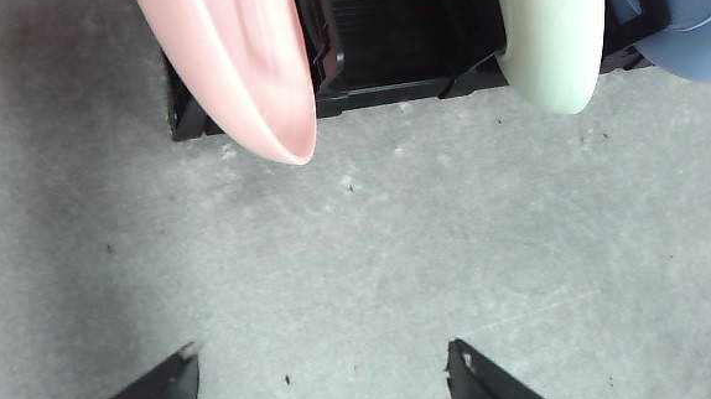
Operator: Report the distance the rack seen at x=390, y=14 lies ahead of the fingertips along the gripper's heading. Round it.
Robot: Around 29 cm forward.
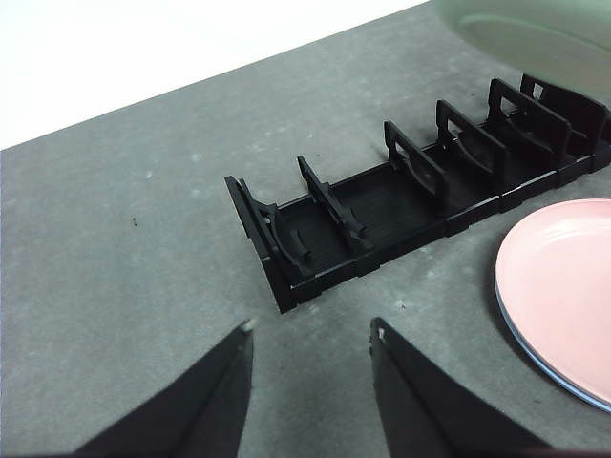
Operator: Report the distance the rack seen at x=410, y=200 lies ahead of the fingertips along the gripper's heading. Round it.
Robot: Around 33 cm forward.
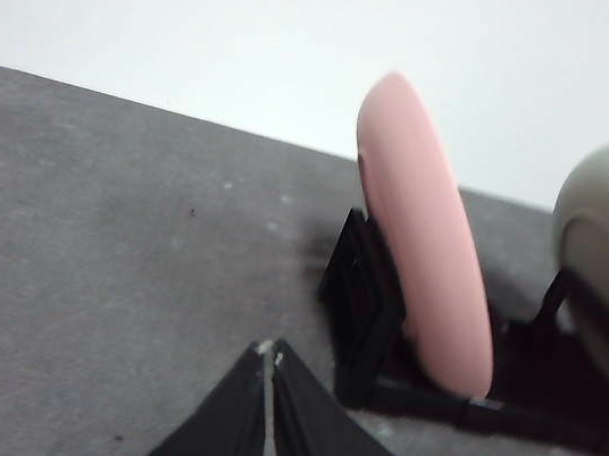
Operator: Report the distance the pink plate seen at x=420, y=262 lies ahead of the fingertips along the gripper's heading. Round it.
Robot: Around 12 cm forward.
